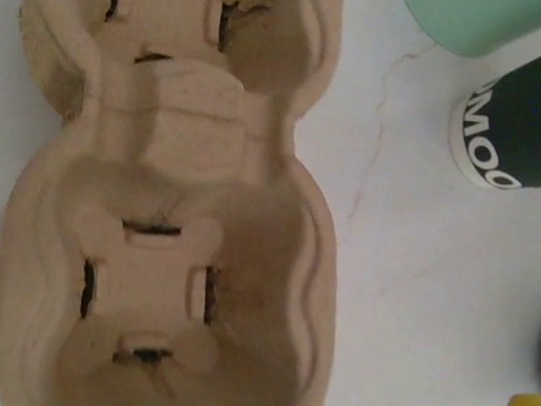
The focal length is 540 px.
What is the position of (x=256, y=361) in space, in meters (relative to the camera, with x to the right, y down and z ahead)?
(-0.005, 0.055, 0.186)

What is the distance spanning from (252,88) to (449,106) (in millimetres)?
186

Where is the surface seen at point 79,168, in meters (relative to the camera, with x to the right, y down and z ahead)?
(-0.055, -0.010, 0.150)

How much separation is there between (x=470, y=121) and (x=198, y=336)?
211 mm

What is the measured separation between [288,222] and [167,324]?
2.27 inches

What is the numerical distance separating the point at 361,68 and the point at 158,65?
17.5 cm

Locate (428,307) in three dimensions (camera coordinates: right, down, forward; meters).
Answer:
(0.089, 0.060, 0.314)

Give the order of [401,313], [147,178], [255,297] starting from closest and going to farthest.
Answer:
[147,178] → [255,297] → [401,313]

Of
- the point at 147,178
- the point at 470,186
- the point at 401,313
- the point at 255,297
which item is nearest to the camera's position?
the point at 147,178

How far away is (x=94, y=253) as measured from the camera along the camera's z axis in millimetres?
182

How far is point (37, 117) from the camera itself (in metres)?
0.224

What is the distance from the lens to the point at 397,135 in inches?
12.58

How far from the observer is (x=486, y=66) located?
36.4 centimetres

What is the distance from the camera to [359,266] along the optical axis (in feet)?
0.969

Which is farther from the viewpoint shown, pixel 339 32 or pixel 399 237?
pixel 399 237

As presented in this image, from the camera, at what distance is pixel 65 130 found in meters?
0.146

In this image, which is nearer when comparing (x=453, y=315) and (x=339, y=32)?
(x=339, y=32)

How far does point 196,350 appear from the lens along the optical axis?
0.194m

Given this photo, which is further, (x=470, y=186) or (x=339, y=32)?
(x=470, y=186)

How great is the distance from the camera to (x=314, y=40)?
0.194 m

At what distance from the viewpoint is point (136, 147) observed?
157mm

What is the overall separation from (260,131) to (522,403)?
4.57 inches

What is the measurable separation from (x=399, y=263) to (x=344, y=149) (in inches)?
2.79
